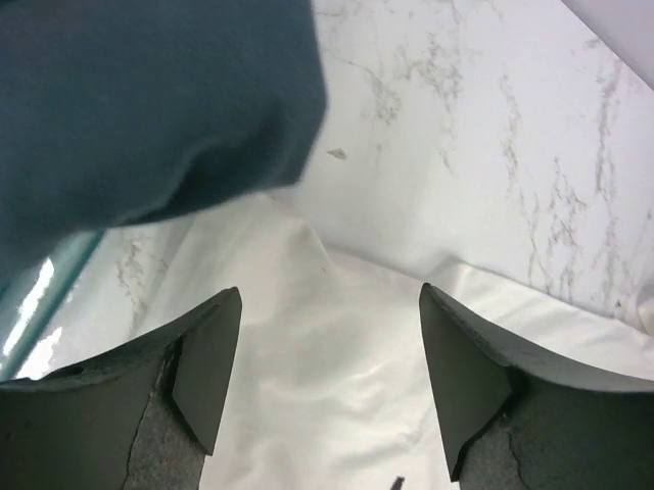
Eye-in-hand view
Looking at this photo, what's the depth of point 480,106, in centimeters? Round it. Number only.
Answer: 26
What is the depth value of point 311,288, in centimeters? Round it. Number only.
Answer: 23
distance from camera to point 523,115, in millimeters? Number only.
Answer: 279
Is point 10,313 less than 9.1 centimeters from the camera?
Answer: No
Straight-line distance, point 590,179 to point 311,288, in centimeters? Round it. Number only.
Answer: 24
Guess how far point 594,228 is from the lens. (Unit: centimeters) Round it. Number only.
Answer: 32
